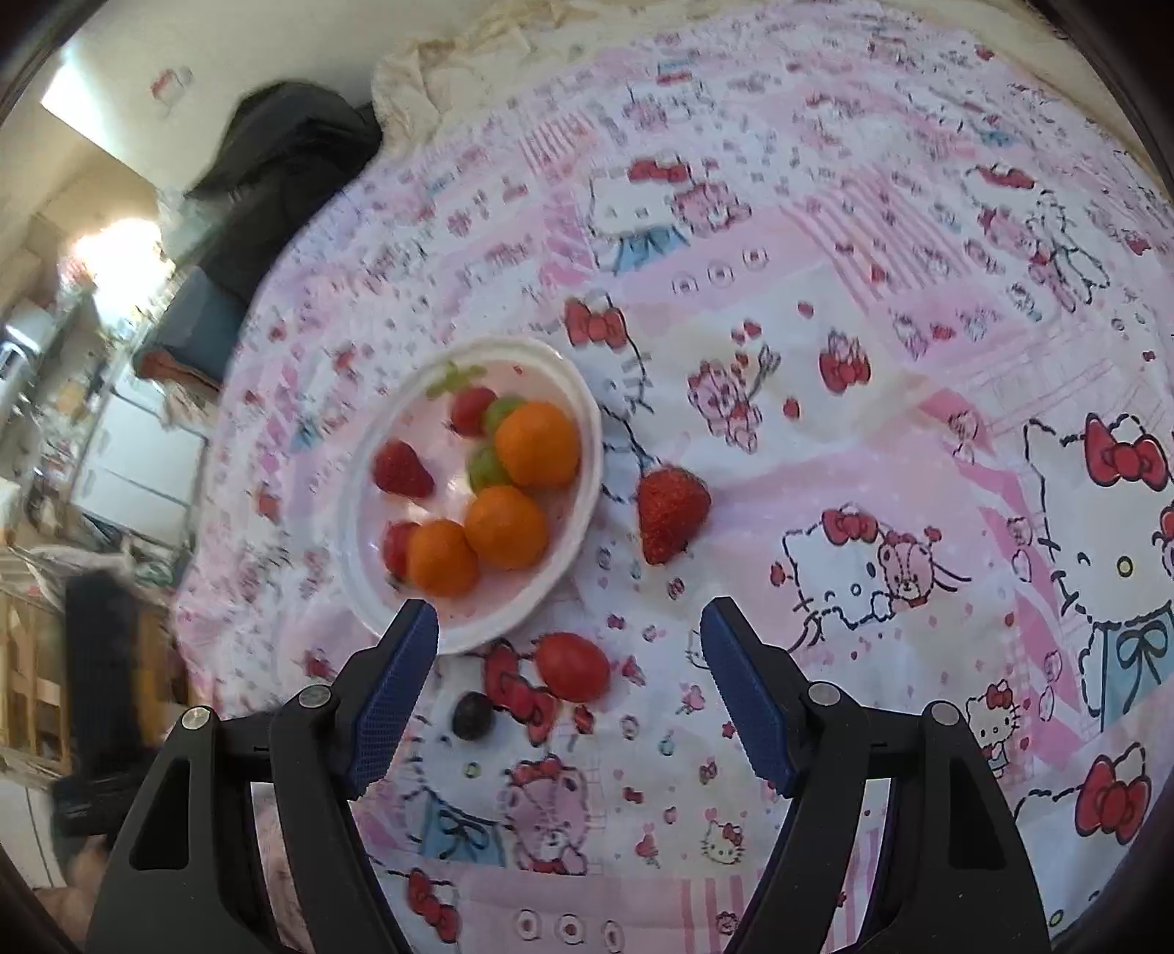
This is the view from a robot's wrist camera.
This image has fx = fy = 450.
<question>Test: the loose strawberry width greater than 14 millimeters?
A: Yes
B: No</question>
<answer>A</answer>
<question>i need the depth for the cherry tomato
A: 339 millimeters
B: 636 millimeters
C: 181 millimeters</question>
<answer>C</answer>
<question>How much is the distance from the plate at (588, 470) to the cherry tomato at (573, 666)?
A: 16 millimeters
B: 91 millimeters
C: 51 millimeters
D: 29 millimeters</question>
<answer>B</answer>
